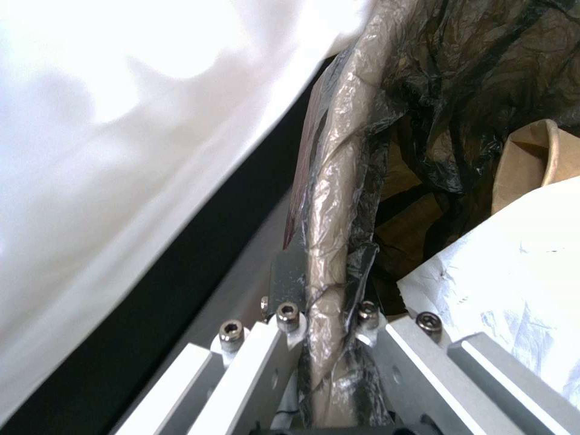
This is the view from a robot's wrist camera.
Prompt: At which pixel can you see a crinkled black liner, and how far away, in mm?
Response: <471, 72>, 183 mm

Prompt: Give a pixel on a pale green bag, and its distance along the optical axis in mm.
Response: Pale green bag not visible.

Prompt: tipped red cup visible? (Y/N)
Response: N.

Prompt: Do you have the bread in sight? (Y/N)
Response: N.

